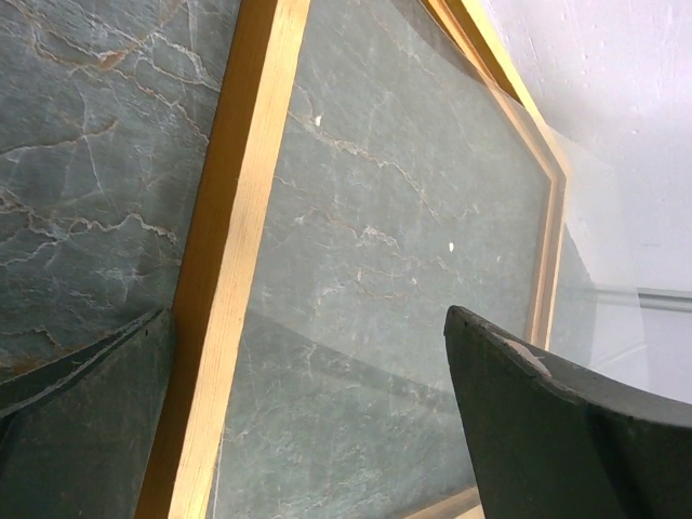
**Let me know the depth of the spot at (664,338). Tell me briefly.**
The range from the camera to the spot at (664,338) is 82.4 centimeters.

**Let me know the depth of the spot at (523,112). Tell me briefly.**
The range from the camera to the spot at (523,112) is 40.6 centimeters.

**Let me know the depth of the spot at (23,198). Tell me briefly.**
The range from the camera to the spot at (23,198) is 11.4 centimeters.

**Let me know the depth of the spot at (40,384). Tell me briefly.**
The range from the camera to the spot at (40,384) is 8.3 centimeters.

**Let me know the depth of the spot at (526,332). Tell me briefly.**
The range from the camera to the spot at (526,332) is 49.0 centimeters.

